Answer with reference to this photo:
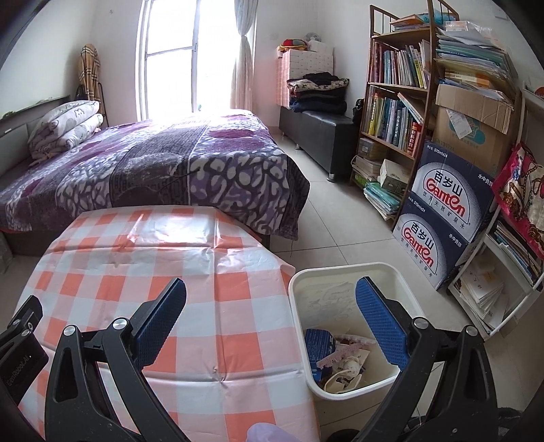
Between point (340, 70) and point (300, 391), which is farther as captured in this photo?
point (340, 70)

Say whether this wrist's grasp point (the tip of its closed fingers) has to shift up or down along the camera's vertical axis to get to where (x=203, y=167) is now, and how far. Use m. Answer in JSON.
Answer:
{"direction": "up", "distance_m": 0.184}

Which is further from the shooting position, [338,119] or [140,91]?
[140,91]

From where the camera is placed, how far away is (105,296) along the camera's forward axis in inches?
10.20

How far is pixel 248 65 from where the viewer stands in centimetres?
187.2

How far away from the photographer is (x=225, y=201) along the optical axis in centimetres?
54.8

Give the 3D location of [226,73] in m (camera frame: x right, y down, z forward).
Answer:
(-0.541, -1.752, 1.982)

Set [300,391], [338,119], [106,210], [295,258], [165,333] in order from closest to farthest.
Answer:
1. [165,333]
2. [300,391]
3. [106,210]
4. [295,258]
5. [338,119]

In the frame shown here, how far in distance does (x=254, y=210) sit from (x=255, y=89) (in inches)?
85.25

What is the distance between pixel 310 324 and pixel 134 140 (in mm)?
1056

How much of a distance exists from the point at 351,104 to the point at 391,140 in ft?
2.837

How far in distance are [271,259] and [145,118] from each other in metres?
2.711

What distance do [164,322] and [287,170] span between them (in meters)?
0.563

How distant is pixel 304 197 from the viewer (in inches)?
24.69

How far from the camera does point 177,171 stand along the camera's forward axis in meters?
0.516

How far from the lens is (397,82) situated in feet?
2.268

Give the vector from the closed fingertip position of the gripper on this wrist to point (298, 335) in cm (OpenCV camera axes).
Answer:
(3.4, 11.5, 12.0)

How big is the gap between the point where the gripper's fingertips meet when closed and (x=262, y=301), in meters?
0.187

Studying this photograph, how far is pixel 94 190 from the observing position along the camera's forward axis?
46.8cm

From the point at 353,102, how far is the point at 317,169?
72.1 centimetres

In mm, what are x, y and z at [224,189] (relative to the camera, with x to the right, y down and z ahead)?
(-127, -87, 541)

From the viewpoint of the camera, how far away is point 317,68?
1.611 meters

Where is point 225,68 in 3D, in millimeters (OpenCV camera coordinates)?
(-552, -1805, 1944)

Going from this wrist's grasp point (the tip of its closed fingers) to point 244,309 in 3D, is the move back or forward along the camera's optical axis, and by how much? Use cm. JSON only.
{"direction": "forward", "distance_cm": 15.3}

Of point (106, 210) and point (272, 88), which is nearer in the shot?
point (106, 210)

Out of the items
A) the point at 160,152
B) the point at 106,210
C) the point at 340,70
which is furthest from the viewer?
the point at 340,70

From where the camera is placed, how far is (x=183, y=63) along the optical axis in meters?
1.815
